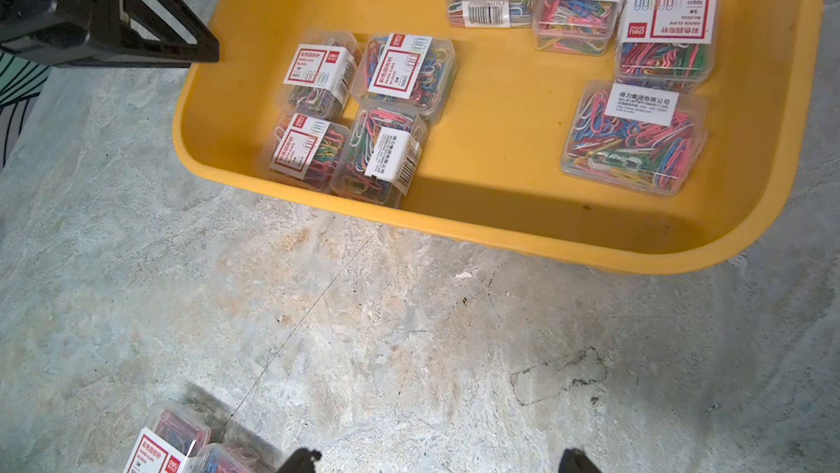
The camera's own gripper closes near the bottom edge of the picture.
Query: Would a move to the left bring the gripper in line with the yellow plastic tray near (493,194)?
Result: No.
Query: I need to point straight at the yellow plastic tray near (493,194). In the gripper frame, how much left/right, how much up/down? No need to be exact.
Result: Right: 4 centimetres, then up: 2 centimetres.
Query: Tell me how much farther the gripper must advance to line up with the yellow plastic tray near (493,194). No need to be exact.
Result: 18 centimetres.
